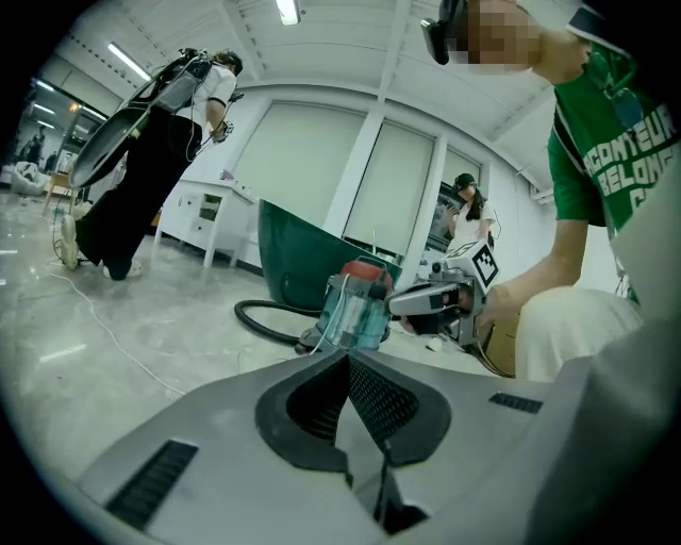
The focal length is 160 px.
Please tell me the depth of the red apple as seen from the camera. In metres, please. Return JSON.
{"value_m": null}
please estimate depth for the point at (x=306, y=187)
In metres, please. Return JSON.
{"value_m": 1.79}
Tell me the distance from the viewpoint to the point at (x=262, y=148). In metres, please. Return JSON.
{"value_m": 1.76}
